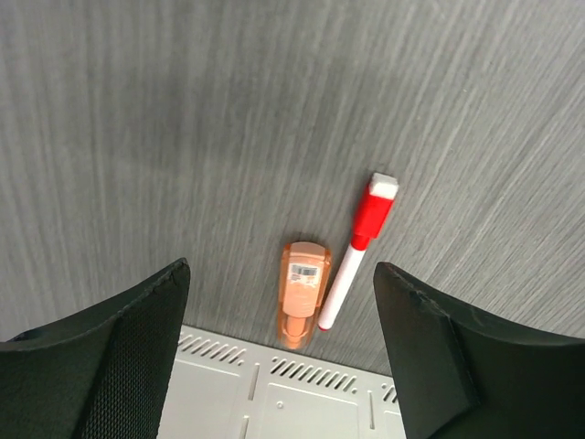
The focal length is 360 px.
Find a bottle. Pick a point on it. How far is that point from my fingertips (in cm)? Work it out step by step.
Where the fingertips would meet: at (285, 265), depth ≈ 14.9 cm
Bottle: at (305, 264), depth ≈ 19.0 cm
Forward = object depth - fingertip depth = 19.0 - 14.9 = 4.1 cm
Right of the fingertips ≈ 1.0 cm
Down from the fingertips ≈ 0.5 cm
Distance = √(forward² + right² + down²) = √(4.1² + 1.0² + 0.5²) = 4.2 cm
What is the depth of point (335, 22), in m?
0.137
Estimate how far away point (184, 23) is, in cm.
14.2
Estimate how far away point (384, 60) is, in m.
0.143
